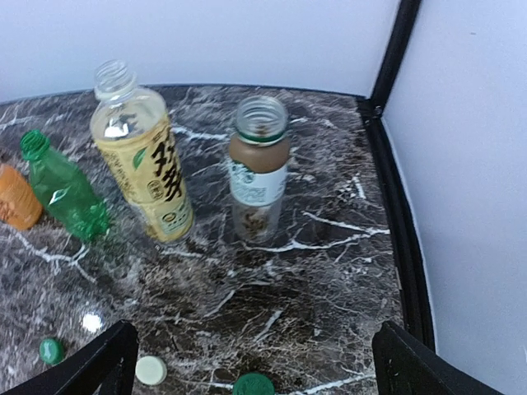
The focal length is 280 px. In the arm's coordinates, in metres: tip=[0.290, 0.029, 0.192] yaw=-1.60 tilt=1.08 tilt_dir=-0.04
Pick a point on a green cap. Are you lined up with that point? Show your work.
Green cap: at (251, 383)
Where the gripper would land if lowered vertically: (251, 363)
Error right in the image ≈ 0.000 m
Error up in the image ≈ -0.020 m
Image right, in the arm's axes = (cos(yaw), sin(yaw)) = (cos(-1.60), sin(-1.60)) = (-0.029, -1.000)
Image up, in the arm's axes = (-sin(yaw), cos(yaw)) = (1.000, -0.029)
Move = error right * image right + error up * image up = 0.000 * (-0.029, -1.000) + (-0.020) * (1.000, -0.029) = (-0.020, 0.001) m
New position = tip + move = (0.290, 0.029) + (-0.020, 0.001) = (0.270, 0.030) m
Length of the move = sqrt((-0.020)^2 + 0.001^2) = 0.02002 m
Lined up (within 0.02 m)? 0.02002 >= 0.02, so no
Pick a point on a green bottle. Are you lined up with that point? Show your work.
Green bottle: at (62, 189)
Where the gripper would land if lowered vertically: (251, 363)
Error right in the image ≈ -0.192 m
Error up in the image ≈ 0.133 m
Image right, in the arm's axes = (cos(yaw), sin(yaw)) = (cos(-1.60), sin(-1.60)) = (-0.029, -1.000)
Image up, in the arm's axes = (-sin(yaw), cos(yaw)) = (1.000, -0.029)
Move = error right * image right + error up * image up = -0.192 * (-0.029, -1.000) + 0.133 * (1.000, -0.029) = (0.139, 0.188) m
New position = tip + move = (0.290, 0.029) + (0.139, 0.188) = (0.429, 0.217) m
Length of the move = sqrt(0.139^2 + 0.188^2) = 0.234 m
Lined up (within 0.02 m)? 0.234 >= 0.02, so no
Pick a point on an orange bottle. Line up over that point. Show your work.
Orange bottle: at (20, 209)
Where the gripper would land if lowered vertically: (251, 363)
Error right in the image ≈ -0.314 m
Error up in the image ≈ 0.144 m
Image right, in the arm's axes = (cos(yaw), sin(yaw)) = (cos(-1.60), sin(-1.60)) = (-0.029, -1.000)
Image up, in the arm's axes = (-sin(yaw), cos(yaw)) = (1.000, -0.029)
Move = error right * image right + error up * image up = -0.314 * (-0.029, -1.000) + 0.144 * (1.000, -0.029) = (0.153, 0.310) m
New position = tip + move = (0.290, 0.029) + (0.153, 0.310) = (0.443, 0.339) m
Length of the move = sqrt(0.153^2 + 0.310^2) = 0.346 m
Already lined up (within 0.02 m)? 0.346 >= 0.02, so no
